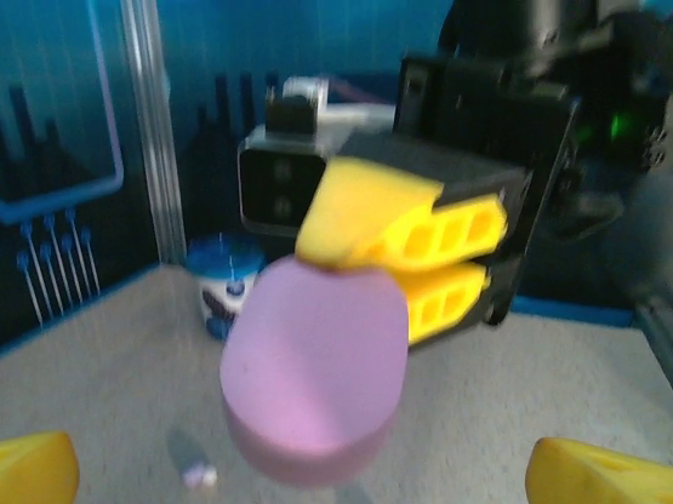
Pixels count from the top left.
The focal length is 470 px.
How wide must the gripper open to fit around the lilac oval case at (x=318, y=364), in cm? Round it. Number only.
4
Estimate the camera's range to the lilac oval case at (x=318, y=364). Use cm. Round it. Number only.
10
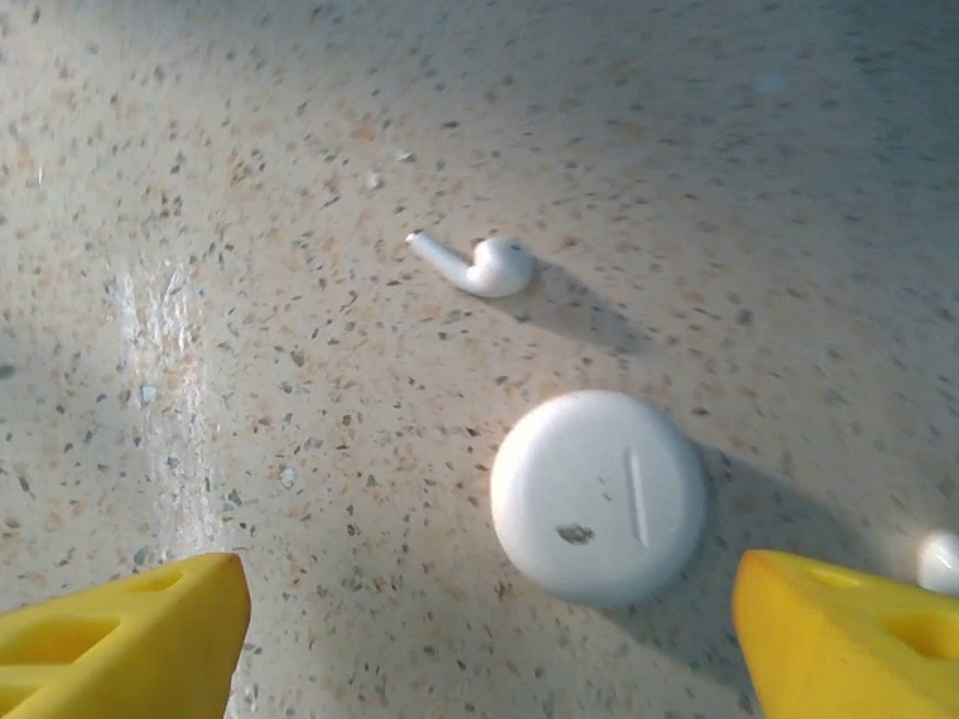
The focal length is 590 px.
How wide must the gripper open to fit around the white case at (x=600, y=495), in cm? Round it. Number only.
5
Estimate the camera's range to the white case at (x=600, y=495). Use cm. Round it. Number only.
13
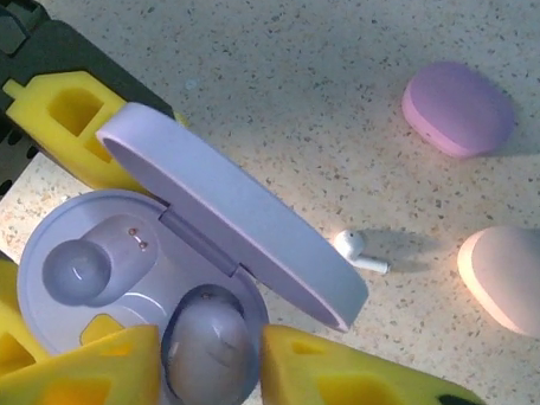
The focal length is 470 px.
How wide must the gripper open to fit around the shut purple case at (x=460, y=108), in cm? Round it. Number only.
6
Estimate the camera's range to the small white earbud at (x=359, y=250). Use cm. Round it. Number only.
26
